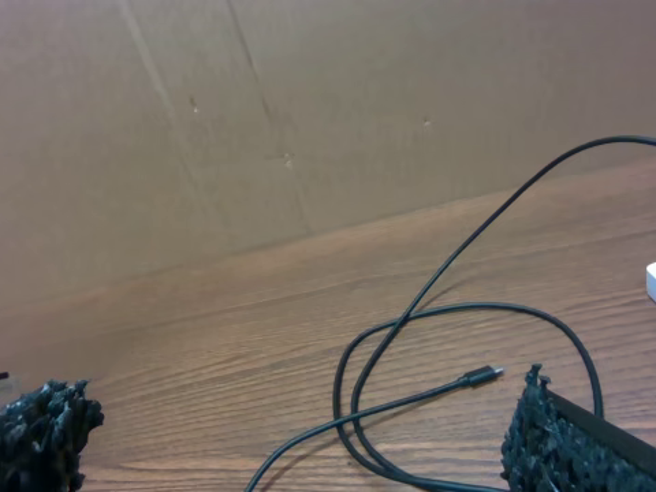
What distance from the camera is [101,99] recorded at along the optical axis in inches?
24.30

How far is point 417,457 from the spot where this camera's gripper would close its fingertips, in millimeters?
231

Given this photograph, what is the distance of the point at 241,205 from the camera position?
66.0 cm

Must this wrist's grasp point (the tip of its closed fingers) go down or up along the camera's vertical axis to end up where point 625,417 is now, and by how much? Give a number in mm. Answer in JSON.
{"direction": "down", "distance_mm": 68}

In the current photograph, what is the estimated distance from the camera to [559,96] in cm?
53.7

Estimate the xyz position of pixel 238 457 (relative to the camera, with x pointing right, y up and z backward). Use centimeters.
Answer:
(-6.9, -16.1, -33.5)

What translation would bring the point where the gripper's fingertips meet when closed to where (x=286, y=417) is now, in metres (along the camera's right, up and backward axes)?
(-0.028, -0.104, -0.261)

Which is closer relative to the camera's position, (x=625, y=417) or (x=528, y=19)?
(x=625, y=417)

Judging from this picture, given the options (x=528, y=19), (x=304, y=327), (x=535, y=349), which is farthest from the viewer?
(x=528, y=19)

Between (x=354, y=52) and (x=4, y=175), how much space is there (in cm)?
59.8

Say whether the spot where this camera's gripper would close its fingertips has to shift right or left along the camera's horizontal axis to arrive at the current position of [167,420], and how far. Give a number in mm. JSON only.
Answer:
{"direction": "left", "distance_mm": 141}

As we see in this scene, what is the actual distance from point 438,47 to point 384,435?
0.44m

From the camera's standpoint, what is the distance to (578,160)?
0.56 meters

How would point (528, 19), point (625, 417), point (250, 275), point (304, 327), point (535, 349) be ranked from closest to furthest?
point (625, 417)
point (535, 349)
point (304, 327)
point (528, 19)
point (250, 275)

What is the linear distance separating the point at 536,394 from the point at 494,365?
0.883ft

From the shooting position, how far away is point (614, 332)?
1.087ft

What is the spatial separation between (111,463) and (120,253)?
0.43 metres

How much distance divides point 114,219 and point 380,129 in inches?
17.60

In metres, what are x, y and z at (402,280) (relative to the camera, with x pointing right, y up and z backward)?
(0.078, -0.037, -0.477)

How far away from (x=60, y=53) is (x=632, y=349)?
28.86 inches

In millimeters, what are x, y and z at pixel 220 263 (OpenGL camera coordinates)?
(-166, -26, -678)

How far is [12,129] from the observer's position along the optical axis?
658 millimetres

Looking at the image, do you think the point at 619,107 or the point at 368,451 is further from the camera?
the point at 619,107

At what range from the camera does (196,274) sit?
2.215 feet

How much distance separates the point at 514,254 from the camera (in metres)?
0.46

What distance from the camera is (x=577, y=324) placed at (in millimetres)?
349

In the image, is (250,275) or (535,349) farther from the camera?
(250,275)
